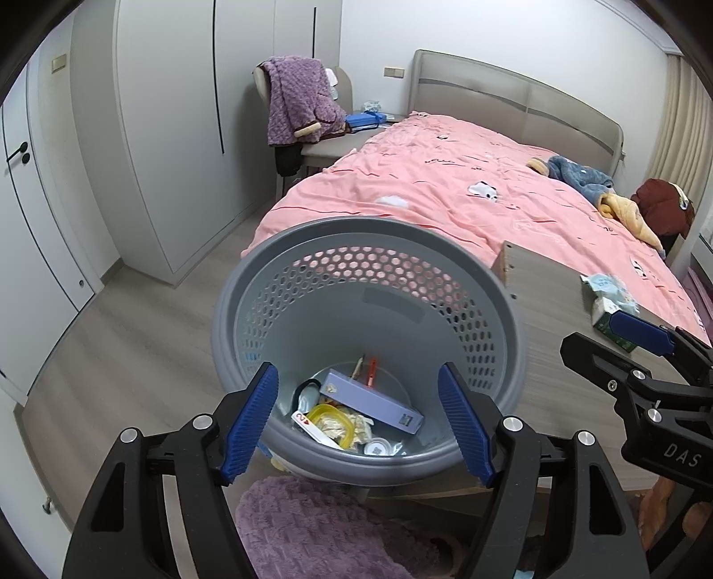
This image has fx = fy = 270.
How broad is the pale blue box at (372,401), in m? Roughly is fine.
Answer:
approximately 0.04 m
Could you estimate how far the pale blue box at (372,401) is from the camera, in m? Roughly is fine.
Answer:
approximately 0.36 m
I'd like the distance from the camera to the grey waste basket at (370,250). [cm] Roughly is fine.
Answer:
approximately 32 cm
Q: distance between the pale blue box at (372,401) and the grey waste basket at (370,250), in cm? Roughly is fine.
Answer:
approximately 20 cm
